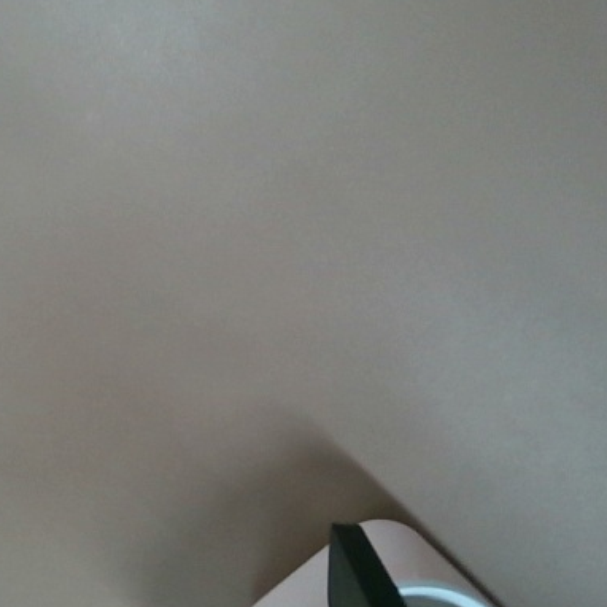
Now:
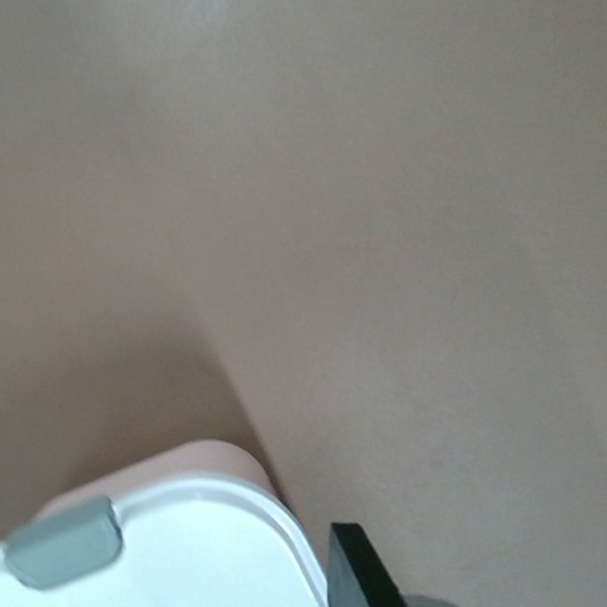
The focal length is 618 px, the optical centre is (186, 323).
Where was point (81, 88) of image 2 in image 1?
[158, 279]
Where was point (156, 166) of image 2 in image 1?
[240, 319]
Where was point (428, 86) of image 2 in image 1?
[445, 179]
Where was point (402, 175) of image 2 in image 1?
[449, 257]
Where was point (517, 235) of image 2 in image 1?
[564, 271]
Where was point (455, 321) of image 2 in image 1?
[535, 357]
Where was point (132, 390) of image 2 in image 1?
[282, 499]
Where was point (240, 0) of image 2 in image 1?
[264, 166]
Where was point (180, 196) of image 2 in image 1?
[268, 336]
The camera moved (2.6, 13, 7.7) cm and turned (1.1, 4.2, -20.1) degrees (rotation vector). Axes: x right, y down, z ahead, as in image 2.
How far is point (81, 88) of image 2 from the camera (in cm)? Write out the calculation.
In image 1: (158, 279)
Lens distortion: small
Corrected for the turn = (158, 279) rotated by (-1.1, -4.2, 20.1) degrees = (128, 276)
Parallax in y = 276 − 88 = 188 px
Pixels from centre = 276 − 323 = -47 px
Depth = (focal length × move down − pixels from centre × move ahead) ÷ parallax = (618 × 13 − (-47) × 7.7) ÷ 188 = (8034 − (-361.9)) ÷ 188 = 8395.9 ÷ 188 = 44.7 cm
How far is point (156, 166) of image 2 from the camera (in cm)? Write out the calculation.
In image 1: (240, 319)
Lens distortion: small
Corrected for the turn = (240, 319) rotated by (-1.1, -4.2, 20.1) degrees = (192, 342)
Parallax in y = 342 − 166 = 176 px
Pixels from centre = 342 − 323 = 19 px
Depth = (focal length × move down − pixels from centre × move ahead) ÷ parallax = (618 × 13 − 19 × 7.7) ÷ 176 = (8034 − 146.3) ÷ 176 = 7887.7 ÷ 176 = 44.8 cm
